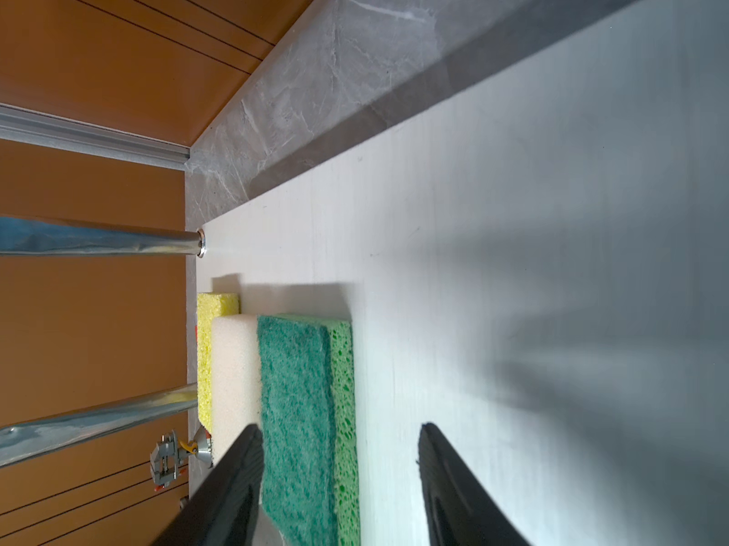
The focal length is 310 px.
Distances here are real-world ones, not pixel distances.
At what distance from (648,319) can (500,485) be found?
6.7cm

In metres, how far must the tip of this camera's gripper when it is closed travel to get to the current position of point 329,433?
0.062

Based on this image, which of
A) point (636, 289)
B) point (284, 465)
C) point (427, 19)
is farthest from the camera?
point (427, 19)

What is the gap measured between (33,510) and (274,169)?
0.724 metres

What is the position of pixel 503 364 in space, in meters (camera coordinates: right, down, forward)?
(0.047, 0.029, 0.109)

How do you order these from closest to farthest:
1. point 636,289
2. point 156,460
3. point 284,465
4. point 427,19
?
point 636,289, point 284,465, point 427,19, point 156,460

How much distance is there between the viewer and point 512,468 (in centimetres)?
10.7

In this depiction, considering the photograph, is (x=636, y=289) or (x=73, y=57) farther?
(x=73, y=57)

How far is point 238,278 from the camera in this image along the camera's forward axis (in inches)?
10.68

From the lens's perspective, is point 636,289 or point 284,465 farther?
point 284,465

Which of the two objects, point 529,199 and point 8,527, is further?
point 8,527

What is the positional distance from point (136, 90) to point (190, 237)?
31.8 cm

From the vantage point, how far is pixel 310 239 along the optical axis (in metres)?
0.191

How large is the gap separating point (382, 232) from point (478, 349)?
64 mm

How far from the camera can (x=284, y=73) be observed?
338 mm

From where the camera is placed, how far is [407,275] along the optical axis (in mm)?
138

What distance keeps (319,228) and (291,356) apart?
0.234 feet

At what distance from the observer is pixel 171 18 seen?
13.33 inches

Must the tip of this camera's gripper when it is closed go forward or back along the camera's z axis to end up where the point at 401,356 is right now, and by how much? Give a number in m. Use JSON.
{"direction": "forward", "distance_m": 0.044}

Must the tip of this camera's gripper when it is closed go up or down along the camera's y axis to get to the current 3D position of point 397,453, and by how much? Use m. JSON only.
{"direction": "down", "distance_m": 0.027}

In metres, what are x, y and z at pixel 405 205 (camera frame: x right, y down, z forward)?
(0.018, -0.028, 0.139)

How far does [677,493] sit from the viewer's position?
81 millimetres

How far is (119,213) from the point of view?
591 mm

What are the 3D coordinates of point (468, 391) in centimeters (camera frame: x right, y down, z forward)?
(3.8, 4.1, 11.7)

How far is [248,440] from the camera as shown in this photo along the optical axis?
0.272ft

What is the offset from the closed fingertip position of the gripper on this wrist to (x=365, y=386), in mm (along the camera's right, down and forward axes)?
(7, 4, 61)

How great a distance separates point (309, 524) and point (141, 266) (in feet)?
2.115
